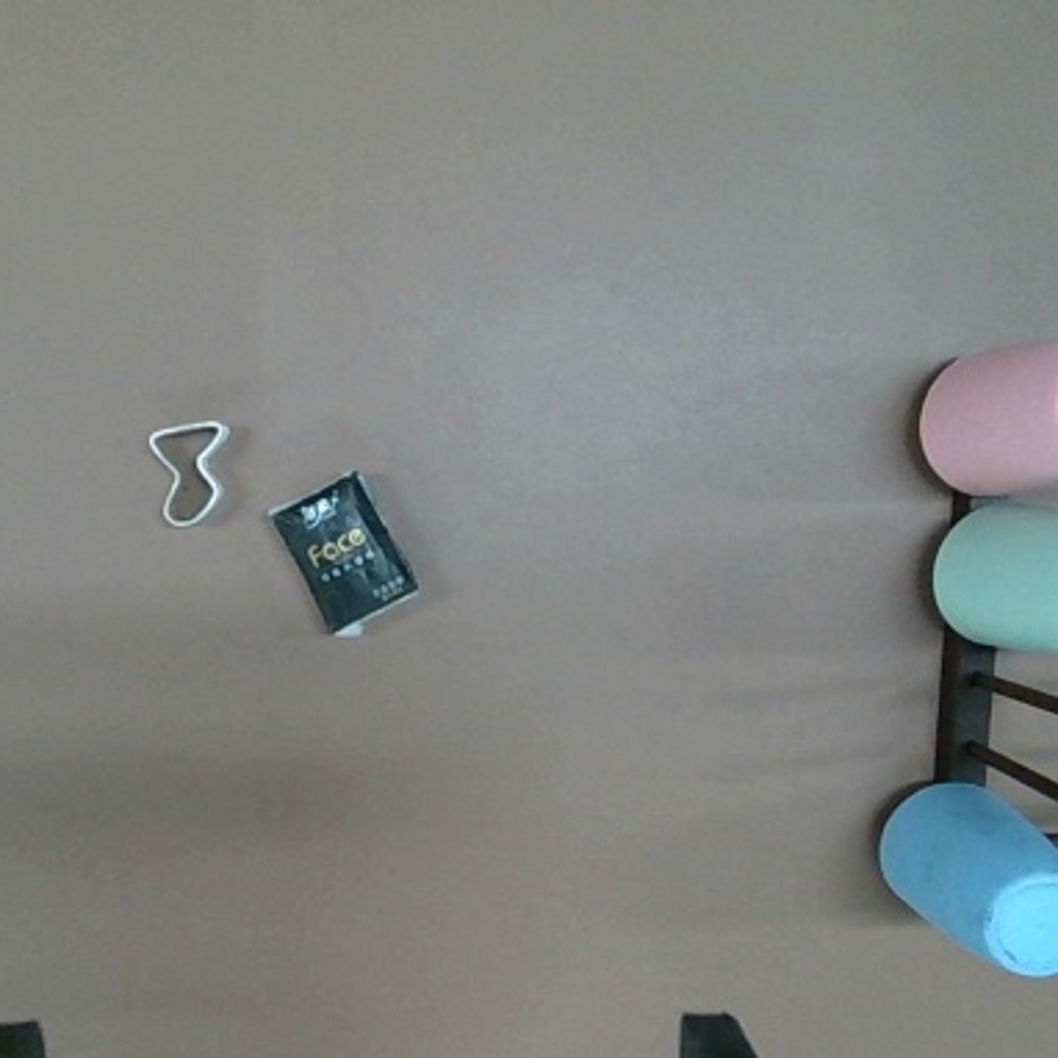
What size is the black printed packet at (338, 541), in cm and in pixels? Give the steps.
Real size: about 7.0 cm
Opposite edges: (315, 495), (376, 613)
Size in the image = sqrt((376 - 315)^2 + (613 - 495)^2) = 133 px
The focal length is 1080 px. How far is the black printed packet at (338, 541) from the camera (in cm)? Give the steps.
Distance from the camera = focal length * real size / size in the image = 1080 * 7.0 / 133 = 56.8 cm
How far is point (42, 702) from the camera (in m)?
0.61
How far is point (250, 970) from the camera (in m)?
0.64
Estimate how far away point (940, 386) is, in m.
0.56
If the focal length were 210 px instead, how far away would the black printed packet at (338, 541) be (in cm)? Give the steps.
Distance from the camera = focal length * real size / size in the image = 210 * 7.0 / 133 = 11.1 cm
